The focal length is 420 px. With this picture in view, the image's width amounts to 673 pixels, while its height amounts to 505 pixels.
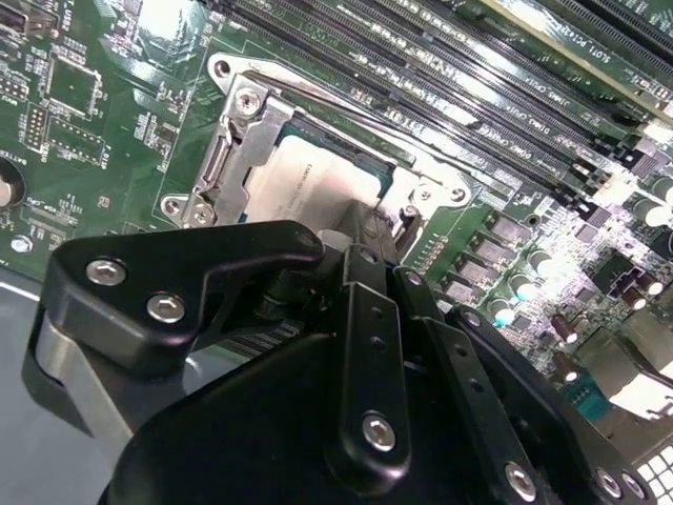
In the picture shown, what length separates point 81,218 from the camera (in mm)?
168

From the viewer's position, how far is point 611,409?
0.188 metres

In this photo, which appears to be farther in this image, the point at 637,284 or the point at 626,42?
the point at 637,284

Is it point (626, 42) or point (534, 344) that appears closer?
point (626, 42)

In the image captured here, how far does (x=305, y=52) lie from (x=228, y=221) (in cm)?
6.6

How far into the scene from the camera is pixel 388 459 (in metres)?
0.061

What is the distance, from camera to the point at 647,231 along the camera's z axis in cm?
16.2

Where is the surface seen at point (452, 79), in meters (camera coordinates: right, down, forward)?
(0.039, -0.056, 0.137)

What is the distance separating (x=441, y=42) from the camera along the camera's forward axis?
0.132 meters

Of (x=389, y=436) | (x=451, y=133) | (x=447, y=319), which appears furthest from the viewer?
(x=451, y=133)

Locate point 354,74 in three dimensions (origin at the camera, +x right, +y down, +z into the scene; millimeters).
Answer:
(7, -58, 138)

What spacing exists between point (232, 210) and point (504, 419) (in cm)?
11.4

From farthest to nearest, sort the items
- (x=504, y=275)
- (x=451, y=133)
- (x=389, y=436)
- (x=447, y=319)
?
(x=504, y=275) > (x=451, y=133) > (x=447, y=319) > (x=389, y=436)

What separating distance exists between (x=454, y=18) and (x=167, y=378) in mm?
129

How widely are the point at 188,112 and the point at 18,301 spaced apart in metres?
0.111

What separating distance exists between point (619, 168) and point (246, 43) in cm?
12.9

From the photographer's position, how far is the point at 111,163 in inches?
6.19

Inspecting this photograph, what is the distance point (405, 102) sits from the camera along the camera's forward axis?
142mm

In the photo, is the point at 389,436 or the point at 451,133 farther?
the point at 451,133

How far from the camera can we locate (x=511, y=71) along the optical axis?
0.444ft

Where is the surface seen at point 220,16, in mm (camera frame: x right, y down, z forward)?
(-37, -75, 133)

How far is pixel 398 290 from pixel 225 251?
5.3 centimetres

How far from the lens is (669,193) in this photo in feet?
0.480
